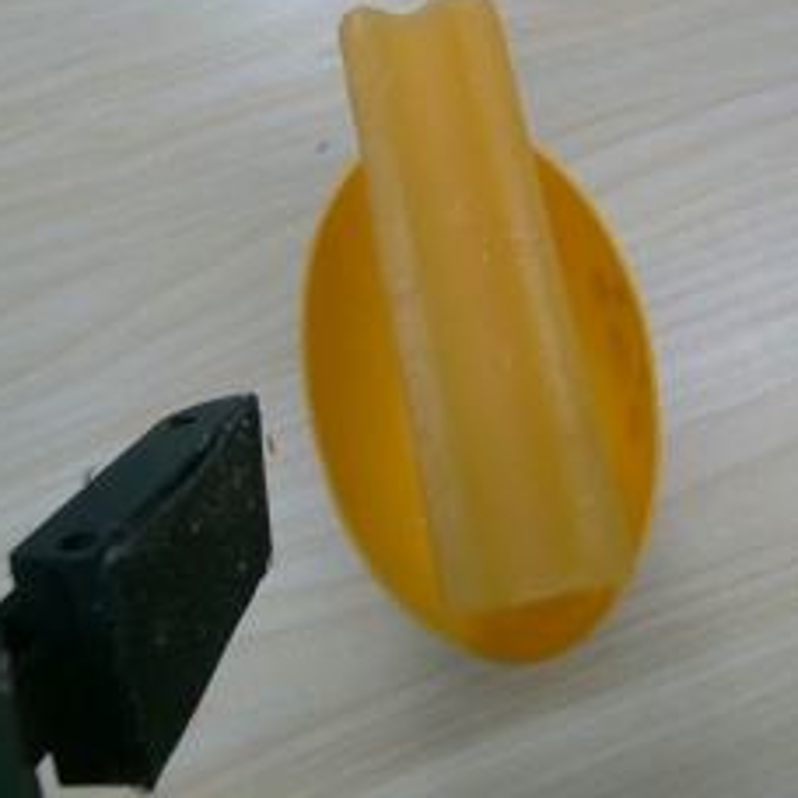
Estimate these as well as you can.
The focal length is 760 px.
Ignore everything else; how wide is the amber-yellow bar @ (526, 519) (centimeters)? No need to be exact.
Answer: About 3 centimeters across.
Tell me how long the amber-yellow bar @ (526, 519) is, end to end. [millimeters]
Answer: I'd say 110 millimeters.
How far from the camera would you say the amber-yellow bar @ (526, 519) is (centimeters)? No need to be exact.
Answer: Roughly 13 centimeters from the viewpoint.
